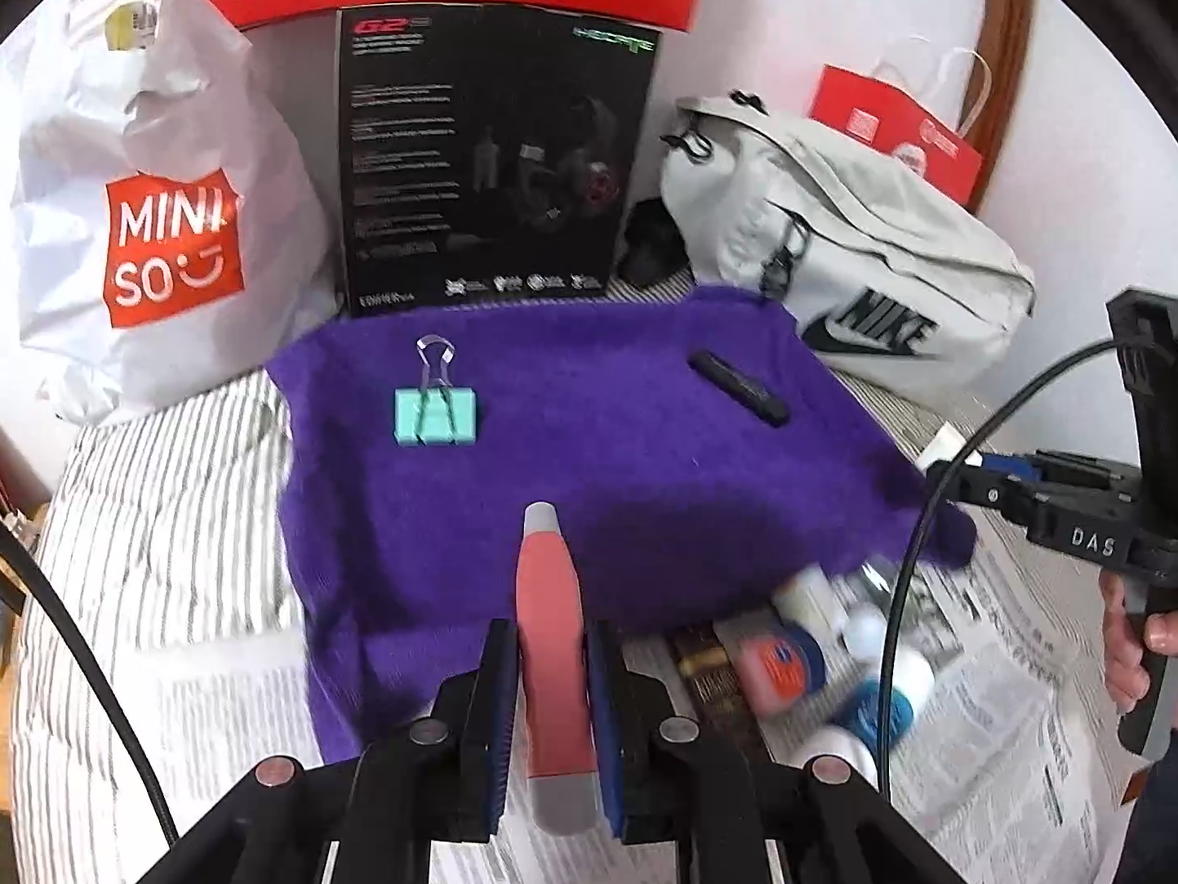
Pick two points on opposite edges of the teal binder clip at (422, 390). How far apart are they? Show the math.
Actual span ≈ 4.1 cm
Endpoints: (395, 390), (473, 390)
Apparent span = 473 − 395 = 78 px
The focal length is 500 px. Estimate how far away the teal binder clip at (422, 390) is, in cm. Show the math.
Depth = focal length × actual span / apparent span = 500 × 4.1 / 78 = 26.3 cm
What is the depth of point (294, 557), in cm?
17.0
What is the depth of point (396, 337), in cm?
27.5
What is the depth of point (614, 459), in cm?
26.5
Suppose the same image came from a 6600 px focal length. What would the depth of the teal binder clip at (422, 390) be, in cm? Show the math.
Depth = focal length × actual span / apparent span = 6600 × 4.1 / 78 = 346.9 cm
